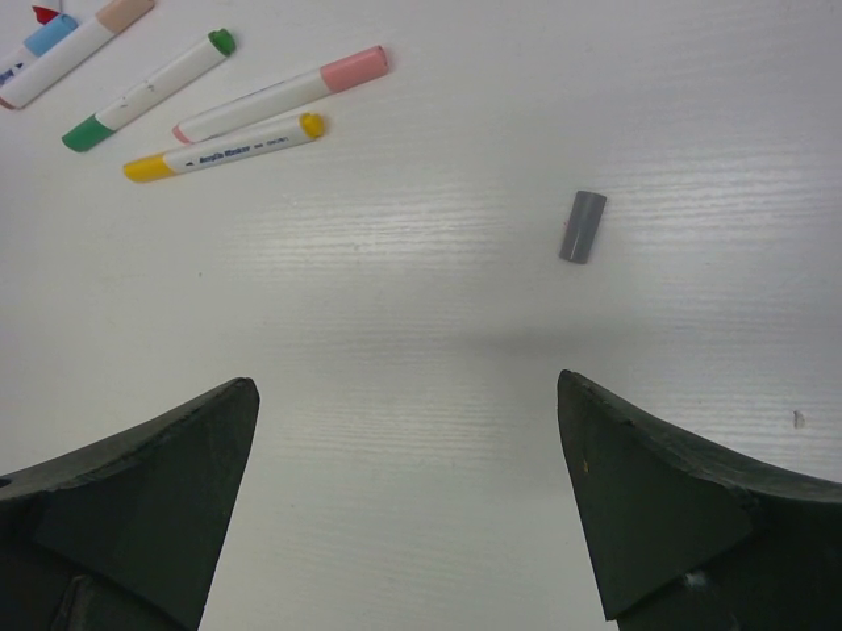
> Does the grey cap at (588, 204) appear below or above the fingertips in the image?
above
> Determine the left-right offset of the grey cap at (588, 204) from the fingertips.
7.6cm to the right
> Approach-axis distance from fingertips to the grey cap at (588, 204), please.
~9.7cm
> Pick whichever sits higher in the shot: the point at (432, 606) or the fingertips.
the fingertips
